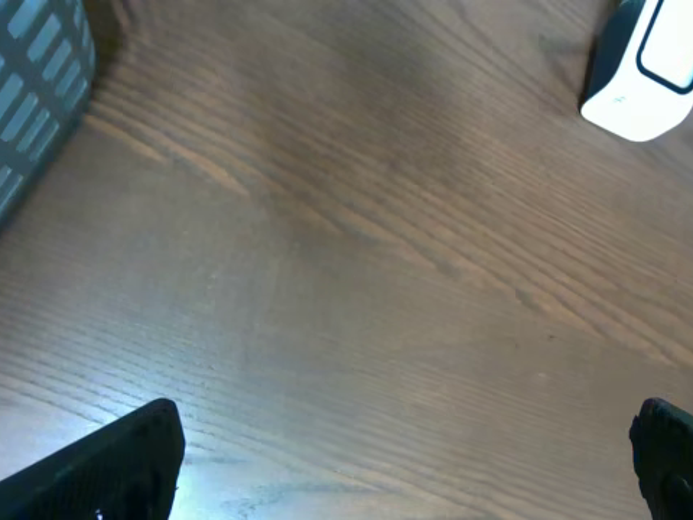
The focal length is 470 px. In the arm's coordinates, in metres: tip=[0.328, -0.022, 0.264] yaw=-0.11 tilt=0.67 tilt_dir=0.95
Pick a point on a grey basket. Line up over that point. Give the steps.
Grey basket: at (16, 48)
Where the gripper would land: (269, 344)
Offset right in the image ≈ -0.123 m
Offset up in the image ≈ 0.134 m
Image right, in the arm's axes = (cos(yaw), sin(yaw)) = (cos(-0.11), sin(-0.11)) = (0.994, -0.110)
Image up, in the arm's axes = (-sin(yaw), cos(yaw)) = (0.110, 0.994)
Move = offset right × image right + offset up × image up = -0.123 × (0.994, -0.110) + 0.134 × (0.110, 0.994) = (-0.108, 0.147) m
Target = tip + move = (0.328, -0.022) + (-0.108, 0.147) = (0.220, 0.125) m
Distance to move = √((-0.108)² + 0.147²) = 0.182 m
Lined up before moving (within 0.02 m)? 0.182 ≥ 0.02, so no
